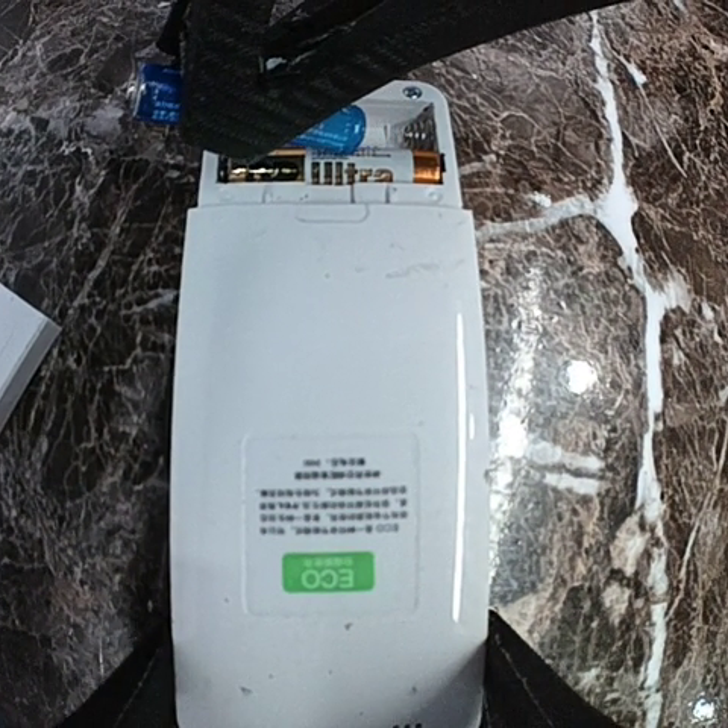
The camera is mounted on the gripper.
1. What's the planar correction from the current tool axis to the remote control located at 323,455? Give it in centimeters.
0.1 centimeters to the left / 4.0 centimeters up
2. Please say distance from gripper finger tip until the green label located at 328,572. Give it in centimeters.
About 2.4 centimeters
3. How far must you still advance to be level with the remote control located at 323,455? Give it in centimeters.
About 0.8 centimeters
